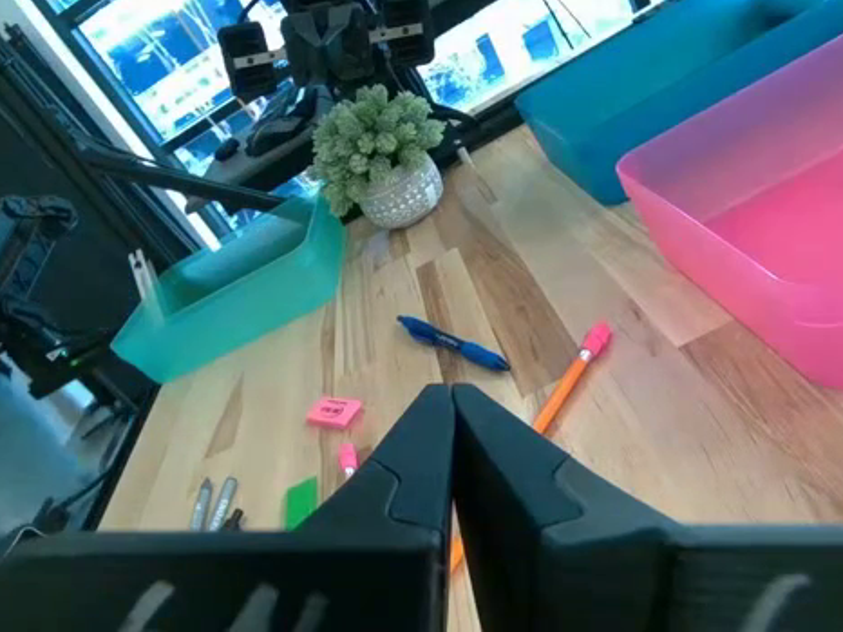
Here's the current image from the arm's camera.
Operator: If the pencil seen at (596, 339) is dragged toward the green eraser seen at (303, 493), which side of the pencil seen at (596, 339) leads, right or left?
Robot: left
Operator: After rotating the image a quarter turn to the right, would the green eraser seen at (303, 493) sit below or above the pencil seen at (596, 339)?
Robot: above
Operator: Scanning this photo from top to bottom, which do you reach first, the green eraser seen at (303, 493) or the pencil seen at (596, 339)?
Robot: the pencil
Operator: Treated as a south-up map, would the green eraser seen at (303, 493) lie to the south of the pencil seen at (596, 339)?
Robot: no
